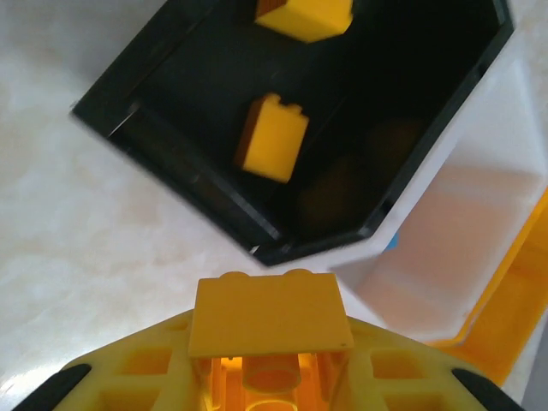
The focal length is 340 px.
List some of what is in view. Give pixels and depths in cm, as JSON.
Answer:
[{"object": "white container", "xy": [462, 223], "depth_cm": 23.9}, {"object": "yellow lego", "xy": [270, 315], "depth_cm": 7.0}]

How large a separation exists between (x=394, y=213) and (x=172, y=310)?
13.6 cm

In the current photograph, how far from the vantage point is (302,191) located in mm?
194

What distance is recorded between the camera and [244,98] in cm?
18.9

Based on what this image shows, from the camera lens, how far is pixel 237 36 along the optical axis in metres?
0.179

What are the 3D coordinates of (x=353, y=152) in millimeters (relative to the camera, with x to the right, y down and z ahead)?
(46, -30, 184)

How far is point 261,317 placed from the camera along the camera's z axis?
0.229ft

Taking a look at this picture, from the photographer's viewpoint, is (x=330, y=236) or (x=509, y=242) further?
(x=509, y=242)

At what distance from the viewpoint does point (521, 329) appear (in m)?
0.284

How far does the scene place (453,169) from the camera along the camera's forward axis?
27.0 centimetres

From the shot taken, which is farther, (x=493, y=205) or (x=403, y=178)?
(x=493, y=205)

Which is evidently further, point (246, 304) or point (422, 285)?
point (422, 285)

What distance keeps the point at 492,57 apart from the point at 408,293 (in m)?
0.152

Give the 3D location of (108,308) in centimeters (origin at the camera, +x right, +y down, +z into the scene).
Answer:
(-8.6, 5.4, 17.9)

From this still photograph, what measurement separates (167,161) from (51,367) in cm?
12.6

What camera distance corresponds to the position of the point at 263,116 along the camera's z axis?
0.589 feet

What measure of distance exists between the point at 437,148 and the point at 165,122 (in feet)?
0.421

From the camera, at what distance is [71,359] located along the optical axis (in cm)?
17.6
